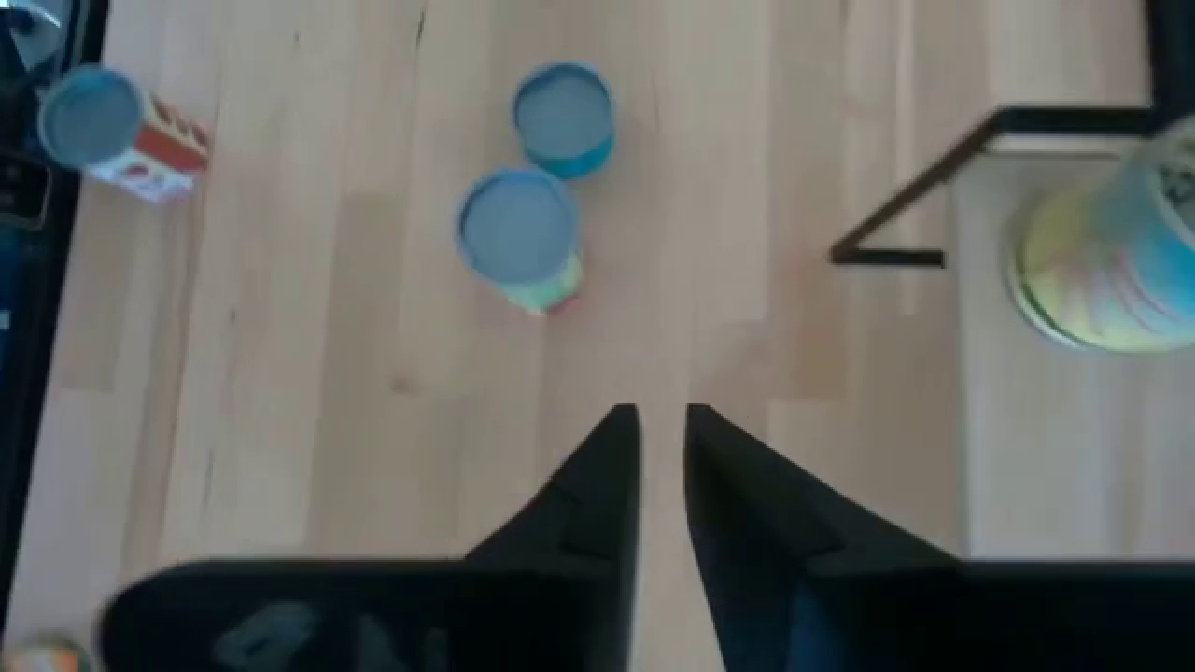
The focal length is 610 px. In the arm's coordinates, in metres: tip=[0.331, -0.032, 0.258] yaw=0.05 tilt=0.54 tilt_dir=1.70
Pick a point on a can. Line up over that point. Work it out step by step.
Can: pixel (114, 133)
Where the gripper would land: (635, 444)
Gap right in the image ≈ -0.309 m
Gap up in the image ≈ 0.181 m
Image right, in the arm's axes = (cos(yaw), sin(yaw)) = (cos(0.05), sin(0.05)) = (0.999, 0.050)
Image up, in the arm's axes = (-sin(yaw), cos(yaw)) = (-0.050, 0.999)
Move = gap right * image right + gap up * image up = -0.309 * (0.999, 0.050) + 0.181 * (-0.050, 0.999) = (-0.318, 0.165) m
Target = tip + move = (0.331, -0.032) + (-0.318, 0.165) = (0.013, 0.133) m
Distance to move = sqrt((-0.318)^2 + 0.165^2) = 0.358 m
Lined up to begin with (within 0.02 m)? 0.358 >= 0.02, so no
